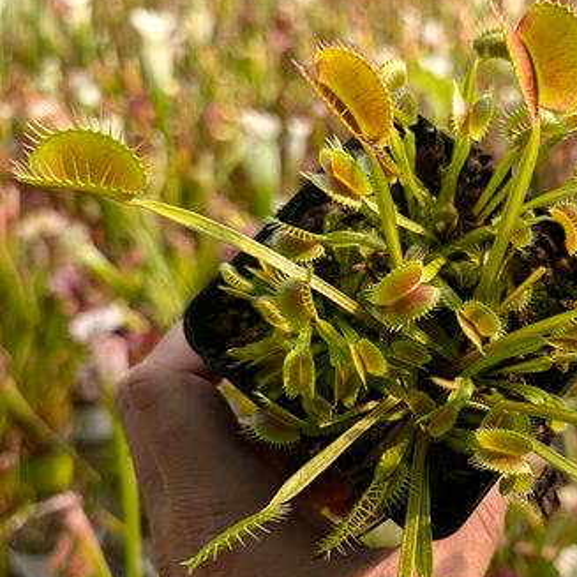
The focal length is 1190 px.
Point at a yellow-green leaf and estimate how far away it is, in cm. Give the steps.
Location: (83, 163)
Edges: (14, 163), (147, 173)
Size in the image = √((147 - 14)² + (173 - 163)²) = 133 px
Real size ≈ 3.0 cm
Distance from the camera = focal length · real size / size in the image = 1190 · 3.0 / 133 = 26.8 cm
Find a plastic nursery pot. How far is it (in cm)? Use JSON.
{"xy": [445, 464], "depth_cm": 30.9}
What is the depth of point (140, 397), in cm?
35.9
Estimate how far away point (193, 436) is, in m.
0.35
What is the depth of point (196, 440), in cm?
34.7
